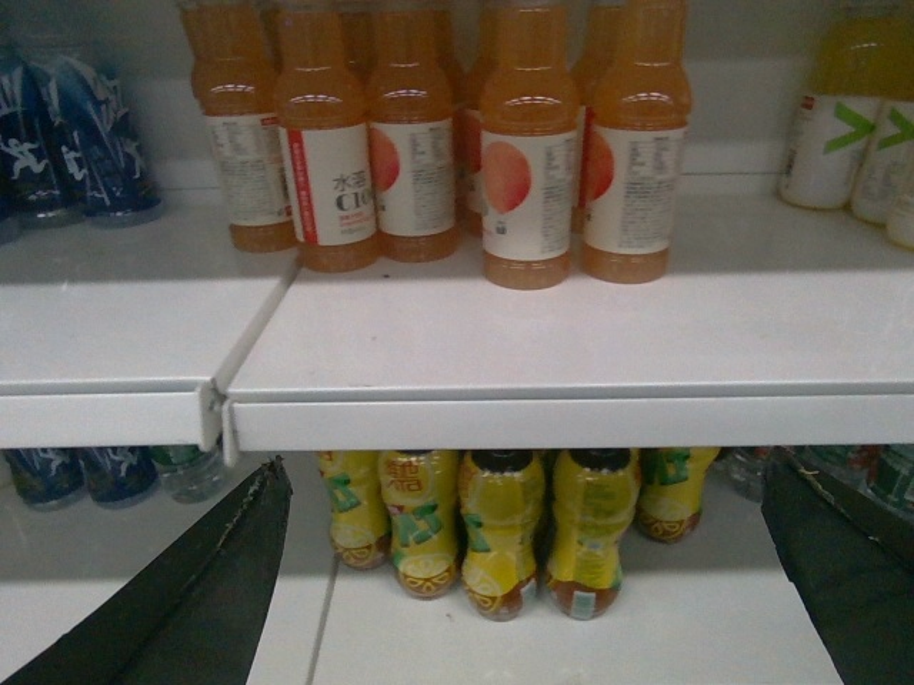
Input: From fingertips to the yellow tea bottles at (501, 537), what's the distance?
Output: about 362 millimetres
